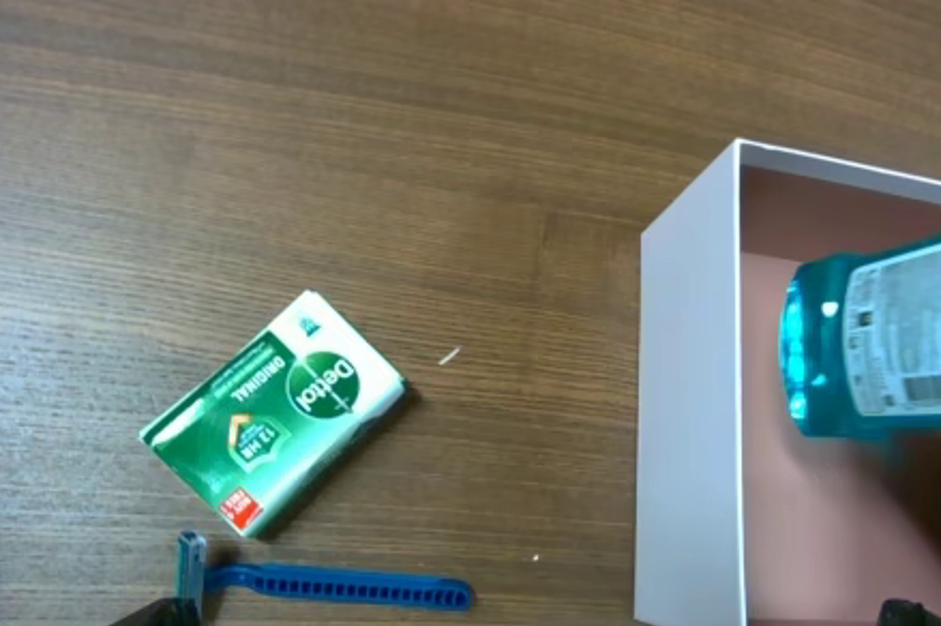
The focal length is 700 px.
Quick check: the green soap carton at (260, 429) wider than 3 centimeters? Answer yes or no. Yes
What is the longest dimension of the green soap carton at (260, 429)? Approximately 8.5 centimeters
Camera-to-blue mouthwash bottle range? Approximately 23.2 centimeters
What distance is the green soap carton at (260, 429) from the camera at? Approximately 26.5 centimeters
